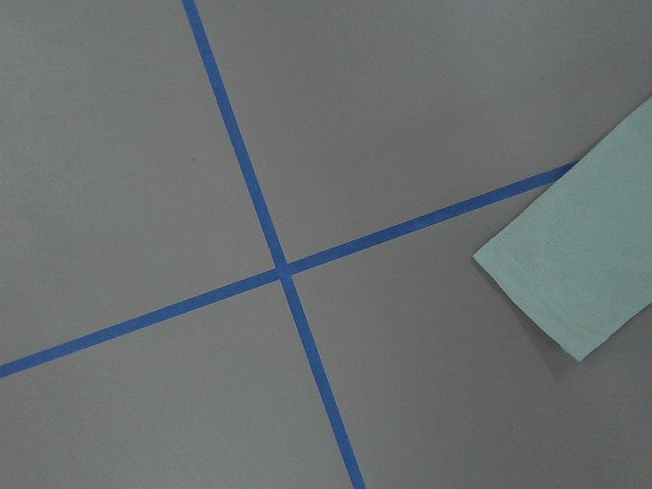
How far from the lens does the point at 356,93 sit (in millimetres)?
396

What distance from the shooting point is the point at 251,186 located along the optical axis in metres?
0.396

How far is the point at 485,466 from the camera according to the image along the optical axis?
0.389m

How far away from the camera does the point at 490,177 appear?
39.3 cm

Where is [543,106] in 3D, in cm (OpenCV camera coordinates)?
(18.0, -11.7, 39.3)

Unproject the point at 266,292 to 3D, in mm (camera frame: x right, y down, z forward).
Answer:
(-50, 38, 395)

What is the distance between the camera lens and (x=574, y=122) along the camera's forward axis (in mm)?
392

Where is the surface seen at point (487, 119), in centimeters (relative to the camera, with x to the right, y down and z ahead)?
(13.4, -10.6, 39.4)

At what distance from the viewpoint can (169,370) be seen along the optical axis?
0.395m

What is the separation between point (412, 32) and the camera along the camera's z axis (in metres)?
0.396

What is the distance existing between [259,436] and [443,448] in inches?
6.00

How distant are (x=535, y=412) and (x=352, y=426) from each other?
0.150m

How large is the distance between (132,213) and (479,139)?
0.971 feet

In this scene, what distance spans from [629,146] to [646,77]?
60mm

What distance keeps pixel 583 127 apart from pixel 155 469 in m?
0.455

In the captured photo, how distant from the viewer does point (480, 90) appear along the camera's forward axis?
39.4 centimetres

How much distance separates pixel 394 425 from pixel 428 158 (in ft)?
0.731

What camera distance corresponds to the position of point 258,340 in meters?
0.394
